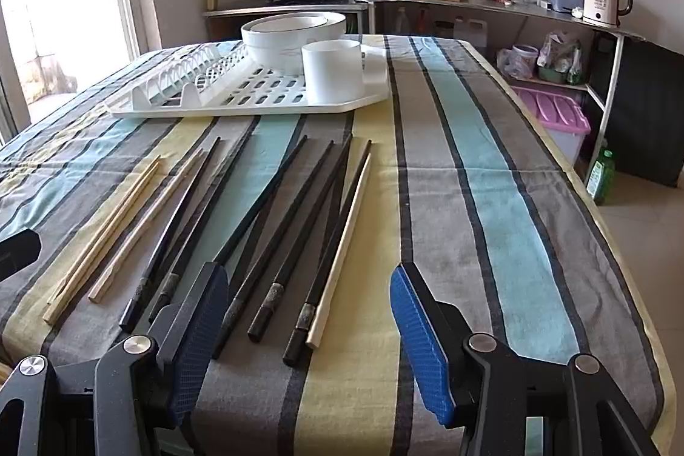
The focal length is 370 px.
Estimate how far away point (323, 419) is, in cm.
14.1
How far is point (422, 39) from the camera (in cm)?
69.5
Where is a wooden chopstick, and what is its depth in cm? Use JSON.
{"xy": [134, 199], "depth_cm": 29.3}
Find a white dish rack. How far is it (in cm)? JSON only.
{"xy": [148, 97], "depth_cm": 46.5}
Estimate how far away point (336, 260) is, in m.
0.220
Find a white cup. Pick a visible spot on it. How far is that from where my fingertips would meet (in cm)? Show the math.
Where the fingertips would meet: pixel (309, 281), depth ≈ 12.9 cm
White cup: pixel (333, 65), depth ≈ 38.2 cm
Forward = object depth − fingertip depth = 38.2 − 12.9 = 25.3 cm
Right of the fingertips ≈ 2.7 cm
Down from the fingertips ≈ -15.6 cm
Total distance = √(forward² + right² + down²) = √(25.3² + 2.7² + (-15.6)²) = 29.8 cm
